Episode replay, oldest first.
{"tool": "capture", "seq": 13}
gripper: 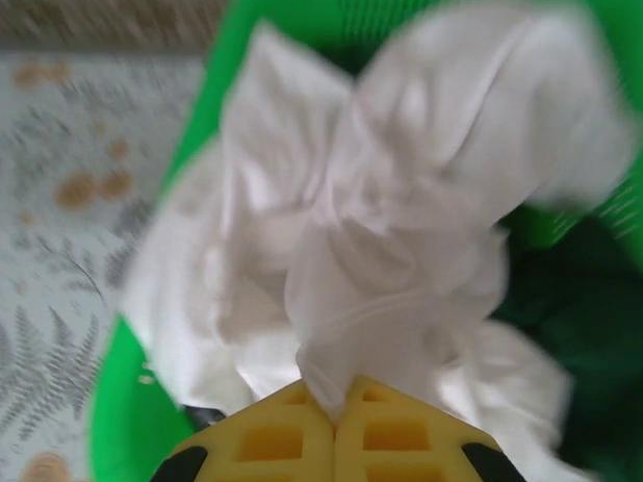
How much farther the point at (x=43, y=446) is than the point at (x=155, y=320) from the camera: 10 cm.
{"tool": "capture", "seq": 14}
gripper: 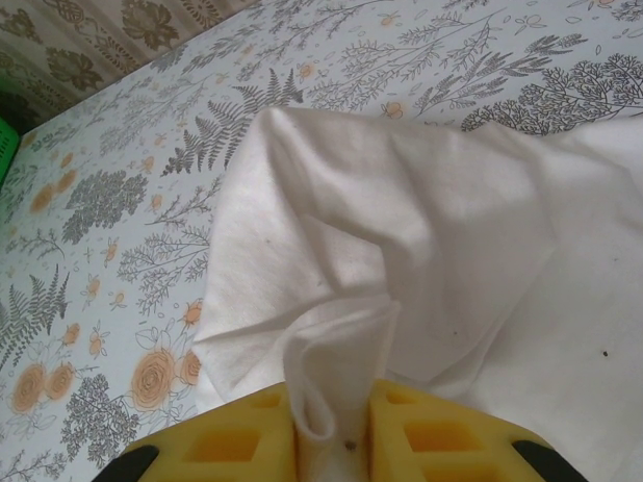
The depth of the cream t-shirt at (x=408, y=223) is 17 cm.
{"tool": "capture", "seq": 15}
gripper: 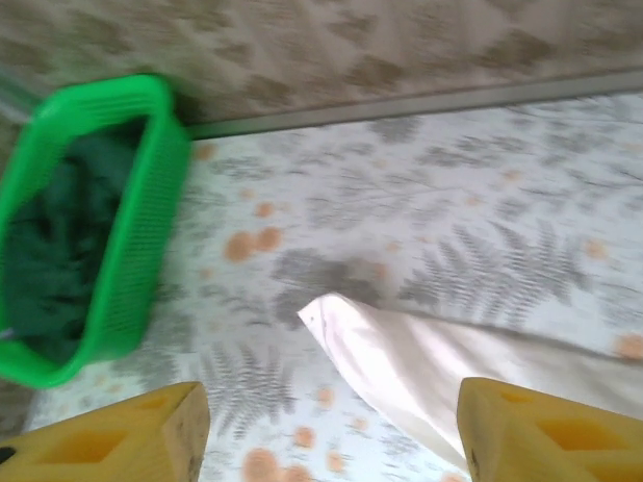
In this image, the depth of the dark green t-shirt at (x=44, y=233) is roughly 53 cm.
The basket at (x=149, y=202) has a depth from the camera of 47 cm.
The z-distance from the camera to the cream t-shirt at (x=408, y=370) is 34 cm.
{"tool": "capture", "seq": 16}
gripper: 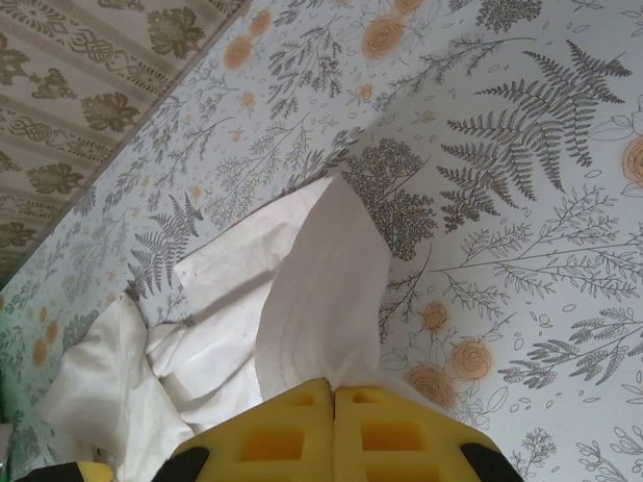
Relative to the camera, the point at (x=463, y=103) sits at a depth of 32 cm.
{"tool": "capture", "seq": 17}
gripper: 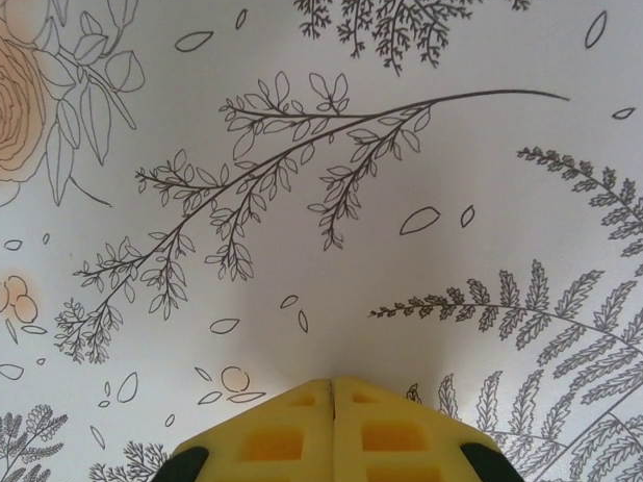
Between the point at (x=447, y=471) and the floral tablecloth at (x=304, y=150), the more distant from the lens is the floral tablecloth at (x=304, y=150).
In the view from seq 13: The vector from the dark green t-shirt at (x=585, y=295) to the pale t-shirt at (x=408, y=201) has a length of 9 cm.
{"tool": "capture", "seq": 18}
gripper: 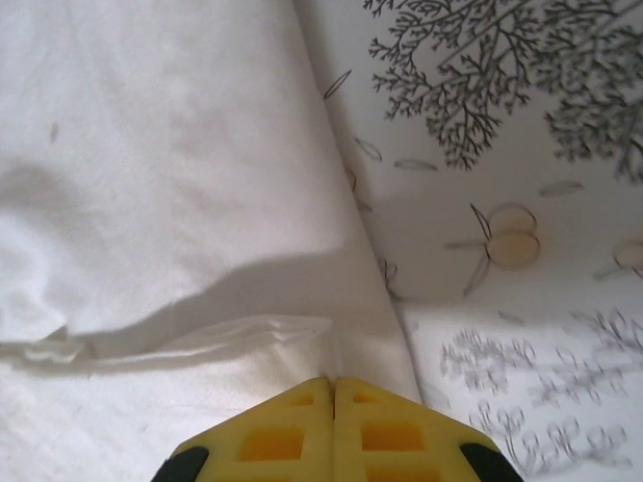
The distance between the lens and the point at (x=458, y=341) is 10 cm.
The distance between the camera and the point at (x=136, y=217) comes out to 13 cm.
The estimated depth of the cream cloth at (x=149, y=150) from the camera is 12 cm.
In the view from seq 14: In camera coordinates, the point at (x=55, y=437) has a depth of 31 cm.
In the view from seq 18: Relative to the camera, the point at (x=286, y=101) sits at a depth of 10 cm.
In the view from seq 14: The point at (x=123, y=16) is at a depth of 50 cm.
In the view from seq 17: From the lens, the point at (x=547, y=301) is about 8 cm away.
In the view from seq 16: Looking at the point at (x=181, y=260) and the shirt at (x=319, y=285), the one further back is the point at (x=181, y=260).
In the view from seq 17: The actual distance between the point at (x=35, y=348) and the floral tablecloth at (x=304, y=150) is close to 9 cm.
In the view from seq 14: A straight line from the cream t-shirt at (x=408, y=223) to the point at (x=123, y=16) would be 50 cm long.
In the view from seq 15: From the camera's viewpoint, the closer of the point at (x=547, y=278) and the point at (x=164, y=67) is the point at (x=547, y=278).
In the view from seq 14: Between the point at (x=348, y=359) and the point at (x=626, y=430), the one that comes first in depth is the point at (x=348, y=359).
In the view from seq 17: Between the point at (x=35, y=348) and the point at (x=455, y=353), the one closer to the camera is the point at (x=455, y=353).
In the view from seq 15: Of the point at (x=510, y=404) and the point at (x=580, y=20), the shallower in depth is the point at (x=510, y=404).
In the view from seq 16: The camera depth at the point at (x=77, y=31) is 45 cm.
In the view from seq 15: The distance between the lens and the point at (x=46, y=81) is 57 cm.
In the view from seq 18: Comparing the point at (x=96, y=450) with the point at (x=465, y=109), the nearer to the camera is the point at (x=465, y=109).
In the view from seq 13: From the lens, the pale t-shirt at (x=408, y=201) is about 18 cm away.
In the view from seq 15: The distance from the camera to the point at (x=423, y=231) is 40 cm.
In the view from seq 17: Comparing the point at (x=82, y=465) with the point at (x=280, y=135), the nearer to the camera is the point at (x=280, y=135).
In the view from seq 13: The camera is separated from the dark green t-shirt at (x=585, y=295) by 18 cm.
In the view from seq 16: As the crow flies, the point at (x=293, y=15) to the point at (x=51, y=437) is 60 cm.
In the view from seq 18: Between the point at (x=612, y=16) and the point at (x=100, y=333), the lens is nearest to the point at (x=612, y=16).
